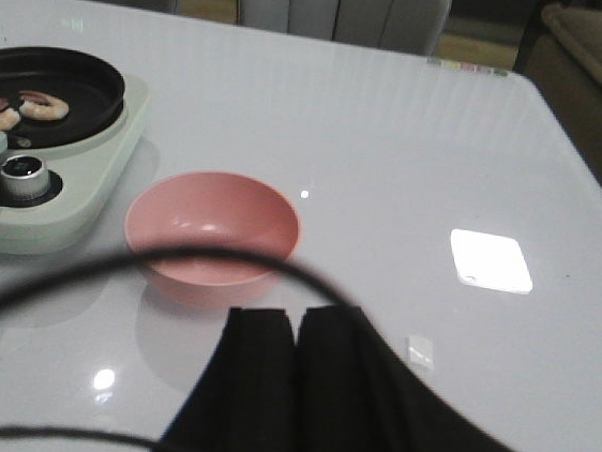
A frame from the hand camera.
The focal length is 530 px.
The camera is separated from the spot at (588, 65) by 138.5 cm.
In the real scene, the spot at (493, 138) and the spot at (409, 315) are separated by 36.5 cm, point to point.
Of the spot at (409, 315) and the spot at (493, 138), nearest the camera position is the spot at (409, 315).
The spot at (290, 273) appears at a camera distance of 45.4 cm.
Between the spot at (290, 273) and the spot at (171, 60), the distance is 44.3 cm.
